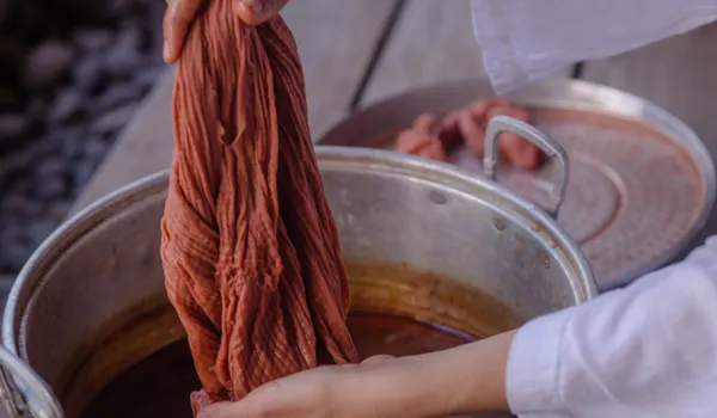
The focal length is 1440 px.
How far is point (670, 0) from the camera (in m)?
1.418
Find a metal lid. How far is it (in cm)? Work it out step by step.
Pixel: (608, 166)
Endpoints: (382, 102), (709, 209)
Span in the image = √((709 − 382)² + (209 − 102)²) = 344 px
Physical span ≈ 35.4 cm
Distance from the camera = focal length × physical span ÷ span in the image = 1440 × 35.4 ÷ 344 = 148.2 cm
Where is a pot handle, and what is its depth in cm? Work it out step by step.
Pixel: (537, 141)
Endpoints: (488, 123), (567, 186)
Span in the image = √((567 − 488)² + (186 − 123)²) = 101 px
Physical span ≈ 8.3 cm
Distance from the camera = focal length × physical span ÷ span in the image = 1440 × 8.3 ÷ 101 = 118.3 cm
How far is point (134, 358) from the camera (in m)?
1.243
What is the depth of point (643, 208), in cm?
143.4
